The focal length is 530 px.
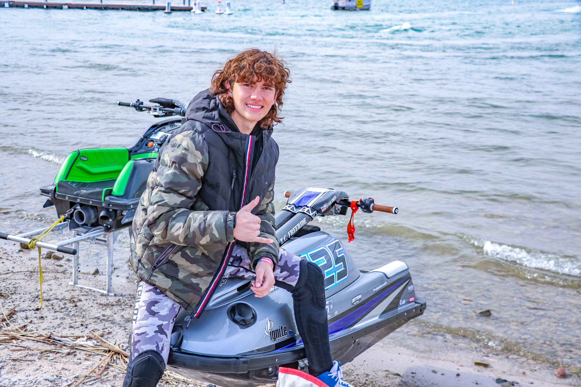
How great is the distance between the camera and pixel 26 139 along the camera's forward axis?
963 cm

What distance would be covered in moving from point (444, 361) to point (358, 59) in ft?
65.4

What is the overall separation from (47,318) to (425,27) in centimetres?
3841

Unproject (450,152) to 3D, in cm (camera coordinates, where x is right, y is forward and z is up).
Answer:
(288, 943, 73)

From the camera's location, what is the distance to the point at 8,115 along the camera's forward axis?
1166 centimetres

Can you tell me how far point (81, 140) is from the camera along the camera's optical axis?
9852 millimetres

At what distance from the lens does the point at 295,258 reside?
2441mm

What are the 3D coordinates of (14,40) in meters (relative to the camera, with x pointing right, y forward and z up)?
(-14.26, 27.11, 7.88)

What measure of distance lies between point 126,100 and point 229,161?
12.4 m

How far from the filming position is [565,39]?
2705cm

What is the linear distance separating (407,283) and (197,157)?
1.92 meters

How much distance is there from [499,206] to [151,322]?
5.95 m

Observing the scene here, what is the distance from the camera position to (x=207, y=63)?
71.5 feet

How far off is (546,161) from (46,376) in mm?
8408

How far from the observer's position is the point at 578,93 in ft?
47.4

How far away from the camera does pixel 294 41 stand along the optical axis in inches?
1232

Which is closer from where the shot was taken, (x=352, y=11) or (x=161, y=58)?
(x=161, y=58)

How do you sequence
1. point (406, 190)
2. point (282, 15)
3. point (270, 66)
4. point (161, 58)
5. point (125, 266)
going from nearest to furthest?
point (270, 66) < point (125, 266) < point (406, 190) < point (161, 58) < point (282, 15)

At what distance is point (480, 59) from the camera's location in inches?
843

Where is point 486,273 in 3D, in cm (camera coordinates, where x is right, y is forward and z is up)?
(192, 513, -78)

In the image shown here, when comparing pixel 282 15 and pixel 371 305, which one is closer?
pixel 371 305

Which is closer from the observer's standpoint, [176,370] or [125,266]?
[176,370]

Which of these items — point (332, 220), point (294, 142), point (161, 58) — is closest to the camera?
point (332, 220)
